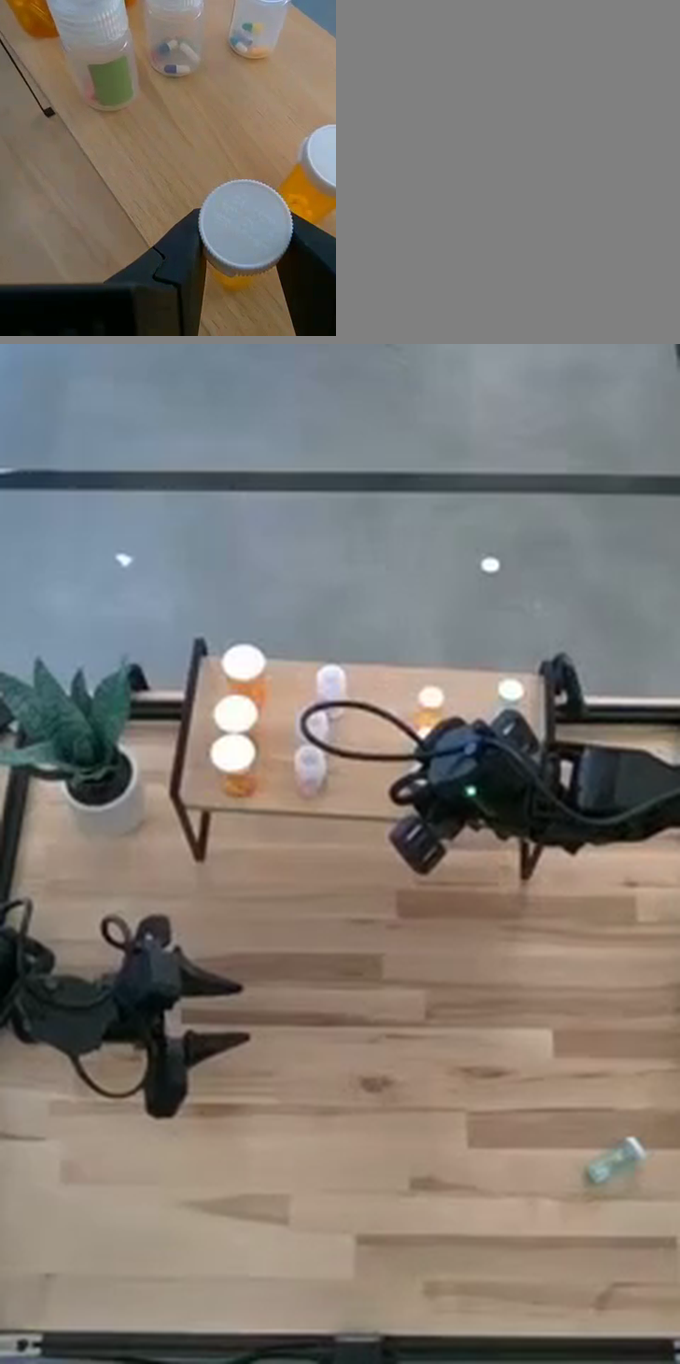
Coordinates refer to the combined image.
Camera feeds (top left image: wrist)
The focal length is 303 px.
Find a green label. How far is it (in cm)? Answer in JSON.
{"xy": [113, 82], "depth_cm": 15.7}
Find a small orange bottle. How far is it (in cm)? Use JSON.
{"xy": [245, 229], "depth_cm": 8.4}
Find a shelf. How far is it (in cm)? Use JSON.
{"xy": [134, 150], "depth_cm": 16.4}
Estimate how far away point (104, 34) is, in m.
0.13
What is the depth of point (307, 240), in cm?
7.8
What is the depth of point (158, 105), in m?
0.18
